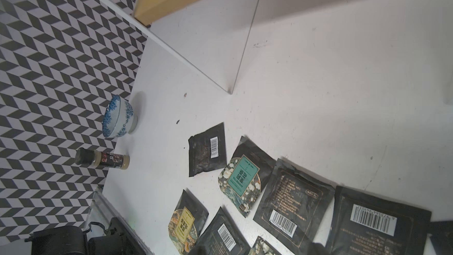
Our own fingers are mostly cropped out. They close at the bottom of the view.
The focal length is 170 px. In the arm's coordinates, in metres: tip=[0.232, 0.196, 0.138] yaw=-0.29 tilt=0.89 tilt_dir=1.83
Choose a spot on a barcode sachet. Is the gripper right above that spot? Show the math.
Barcode sachet: at (373, 244)
Spot straight below the gripper: (306, 226)
Error right in the picture: about 0.060 m
Error up in the picture: about -0.010 m
Picture right, in the arm's axes = (cos(yaw), sin(yaw)) = (cos(-0.29), sin(-0.29)) = (0.958, -0.286)
Picture up, in the arm's axes = (-sin(yaw), cos(yaw)) = (0.286, 0.958)
Move = error right * picture right + error up * picture up = 0.060 * (0.958, -0.286) + (-0.010) * (0.286, 0.958) = (0.055, -0.027) m
Goal = tip + move = (0.232, 0.196) + (0.055, -0.027) = (0.287, 0.169) m
Length of the move = sqrt(0.055^2 + (-0.027)^2) = 0.061 m
Lined up (within 0.02 m)? 0.061 >= 0.02, so no
